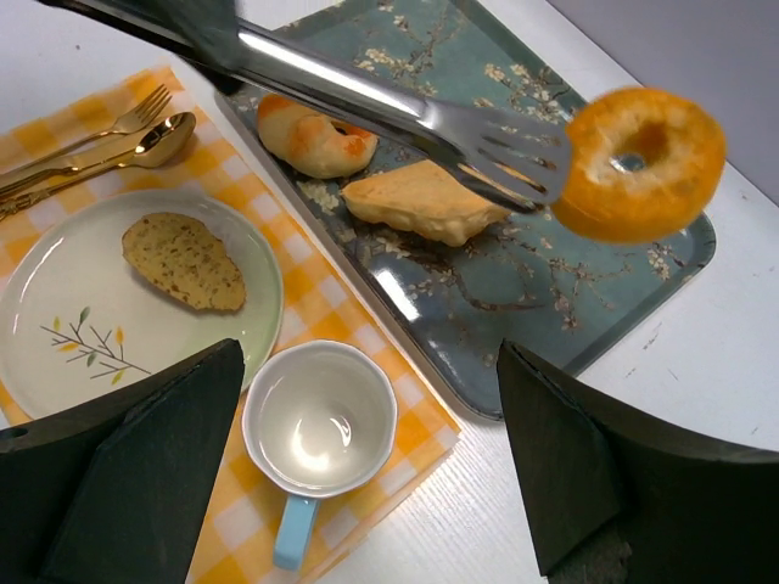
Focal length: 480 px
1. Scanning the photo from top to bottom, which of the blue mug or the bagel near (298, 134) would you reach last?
the blue mug
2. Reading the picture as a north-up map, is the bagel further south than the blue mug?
no
